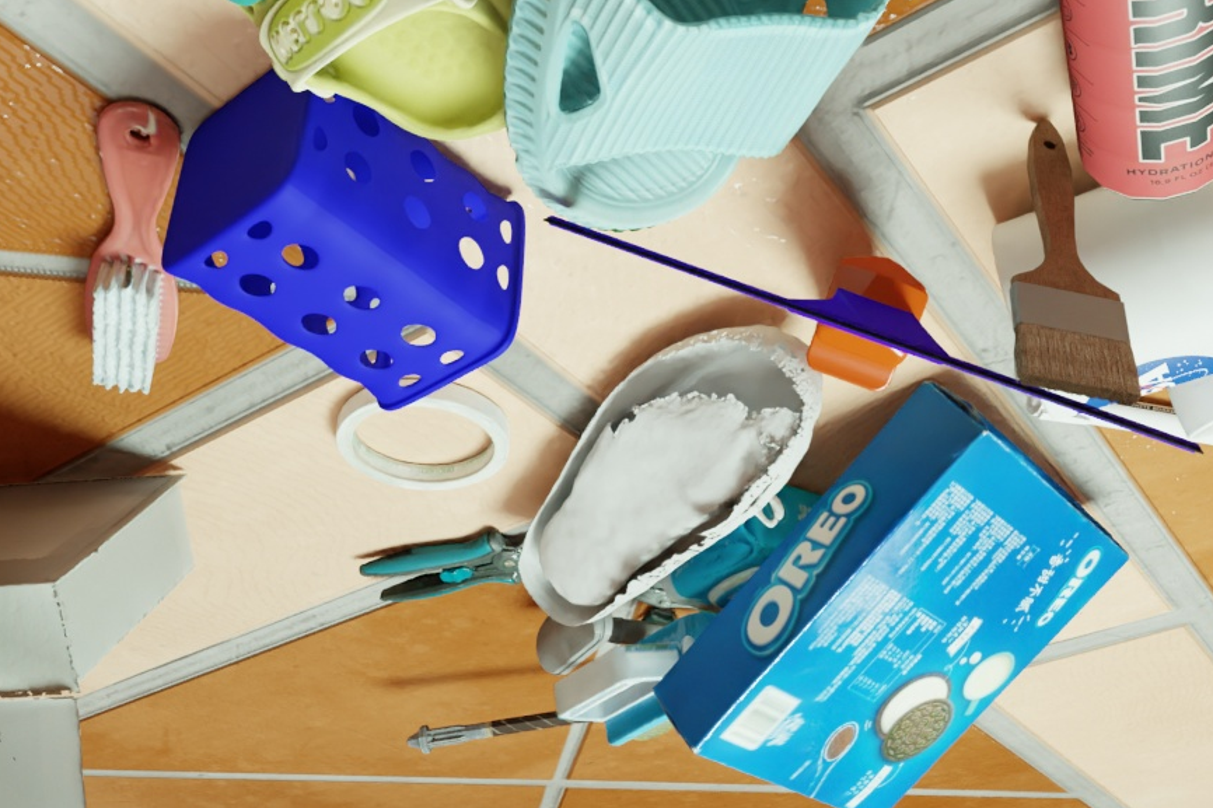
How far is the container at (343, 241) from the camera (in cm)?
51.4
